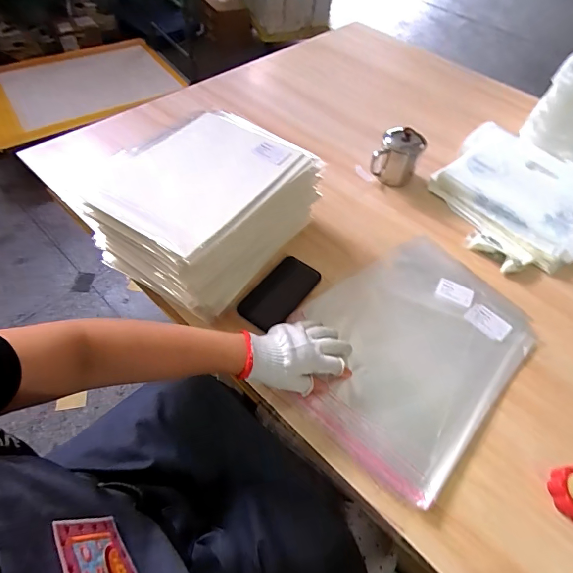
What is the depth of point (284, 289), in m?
0.647
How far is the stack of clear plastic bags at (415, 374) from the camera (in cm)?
60.2
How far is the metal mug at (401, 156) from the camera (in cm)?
81.7
